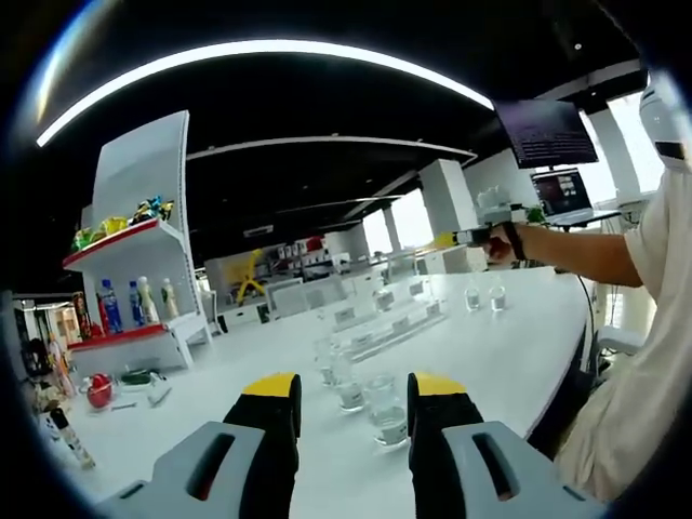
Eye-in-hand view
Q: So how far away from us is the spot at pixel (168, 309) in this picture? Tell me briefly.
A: It's about 746 mm away.
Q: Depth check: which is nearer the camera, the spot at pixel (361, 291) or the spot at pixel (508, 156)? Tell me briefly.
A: Pretty sure it's the spot at pixel (361, 291).
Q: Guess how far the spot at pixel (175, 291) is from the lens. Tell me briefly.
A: That's 823 mm.
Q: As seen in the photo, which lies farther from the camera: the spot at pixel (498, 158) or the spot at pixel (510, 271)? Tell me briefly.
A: the spot at pixel (498, 158)
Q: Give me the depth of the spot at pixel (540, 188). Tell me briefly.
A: Somewhere near 764 mm.
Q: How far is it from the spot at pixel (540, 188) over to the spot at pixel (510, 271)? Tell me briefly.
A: Roughly 436 mm in a straight line.
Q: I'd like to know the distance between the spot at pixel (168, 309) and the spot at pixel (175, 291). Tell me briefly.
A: ~107 mm
